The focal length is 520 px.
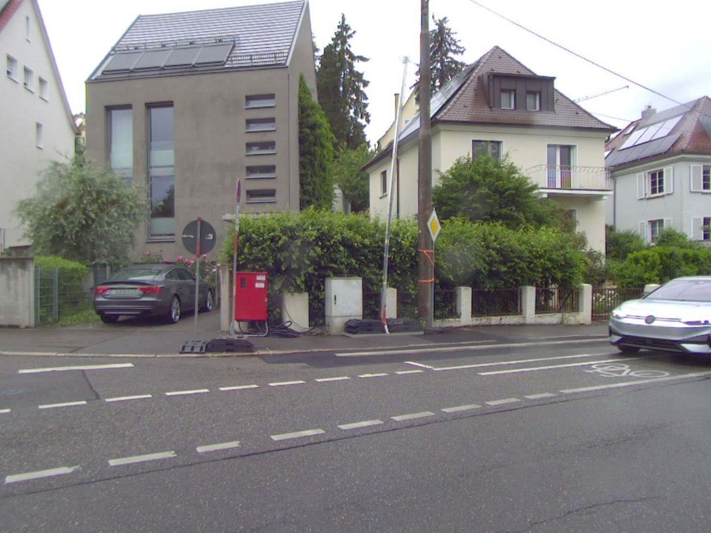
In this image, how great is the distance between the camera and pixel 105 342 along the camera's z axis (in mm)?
8681

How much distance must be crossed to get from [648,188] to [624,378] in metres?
38.2

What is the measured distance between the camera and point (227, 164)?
1831 cm

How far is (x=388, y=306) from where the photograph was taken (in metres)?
12.6

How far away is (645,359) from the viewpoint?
389 inches

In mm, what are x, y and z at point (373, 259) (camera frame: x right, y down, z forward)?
(410, -162, 12429)

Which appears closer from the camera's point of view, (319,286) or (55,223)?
(319,286)

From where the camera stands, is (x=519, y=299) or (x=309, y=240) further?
(x=519, y=299)

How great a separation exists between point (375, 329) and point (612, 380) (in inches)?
192

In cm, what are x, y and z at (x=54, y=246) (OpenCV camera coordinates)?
(-889, -58, 1442)

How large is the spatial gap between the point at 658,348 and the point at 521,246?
5.34 meters

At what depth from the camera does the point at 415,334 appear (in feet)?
37.1

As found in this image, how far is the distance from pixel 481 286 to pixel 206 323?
7.15m

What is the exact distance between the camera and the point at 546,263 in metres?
15.7

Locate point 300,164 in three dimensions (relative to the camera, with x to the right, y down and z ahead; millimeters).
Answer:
(-2259, -3945, 20816)

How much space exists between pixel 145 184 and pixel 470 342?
45.1 ft

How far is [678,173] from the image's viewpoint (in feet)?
110

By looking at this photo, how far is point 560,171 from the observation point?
2505 cm

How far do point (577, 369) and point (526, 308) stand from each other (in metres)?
7.04

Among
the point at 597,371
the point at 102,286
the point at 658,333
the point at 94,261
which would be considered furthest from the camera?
the point at 94,261

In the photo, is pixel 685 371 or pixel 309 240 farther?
pixel 309 240

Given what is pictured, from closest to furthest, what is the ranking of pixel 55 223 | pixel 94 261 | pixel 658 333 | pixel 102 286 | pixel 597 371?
pixel 597 371, pixel 658 333, pixel 102 286, pixel 55 223, pixel 94 261

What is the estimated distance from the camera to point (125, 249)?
14902 mm
